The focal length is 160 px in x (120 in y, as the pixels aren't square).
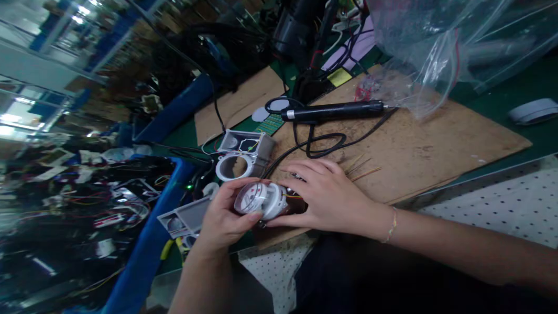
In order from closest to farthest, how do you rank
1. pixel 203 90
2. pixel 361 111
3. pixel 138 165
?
1. pixel 361 111
2. pixel 138 165
3. pixel 203 90

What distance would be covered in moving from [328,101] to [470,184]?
36.2cm

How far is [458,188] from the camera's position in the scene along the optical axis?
0.251 metres

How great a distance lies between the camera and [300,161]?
0.818 ft

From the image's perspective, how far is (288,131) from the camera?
15.19 inches

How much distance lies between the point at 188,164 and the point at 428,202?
25.56 inches

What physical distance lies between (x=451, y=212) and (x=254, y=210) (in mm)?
369

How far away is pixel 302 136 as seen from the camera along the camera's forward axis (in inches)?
13.98

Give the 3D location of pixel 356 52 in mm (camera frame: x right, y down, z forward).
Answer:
(187, -331, 370)

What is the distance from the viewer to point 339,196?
7.74 inches

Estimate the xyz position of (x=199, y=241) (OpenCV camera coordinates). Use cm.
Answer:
(-11.1, 16.4, 26.1)

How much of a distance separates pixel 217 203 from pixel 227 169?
14.6 centimetres

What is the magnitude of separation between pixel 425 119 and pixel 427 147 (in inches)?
2.31

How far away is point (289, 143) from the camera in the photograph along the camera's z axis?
0.369 meters

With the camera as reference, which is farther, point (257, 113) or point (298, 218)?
point (257, 113)

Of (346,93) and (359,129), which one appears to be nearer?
(359,129)

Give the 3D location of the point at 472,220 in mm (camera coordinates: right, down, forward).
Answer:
(355, 155, 226)

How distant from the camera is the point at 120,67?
5.195 meters

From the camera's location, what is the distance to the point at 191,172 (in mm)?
565

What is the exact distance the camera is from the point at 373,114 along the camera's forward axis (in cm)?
27.0

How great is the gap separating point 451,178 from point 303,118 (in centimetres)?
28.2

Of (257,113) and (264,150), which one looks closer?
(264,150)

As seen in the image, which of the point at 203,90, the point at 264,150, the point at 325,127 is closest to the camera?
the point at 325,127
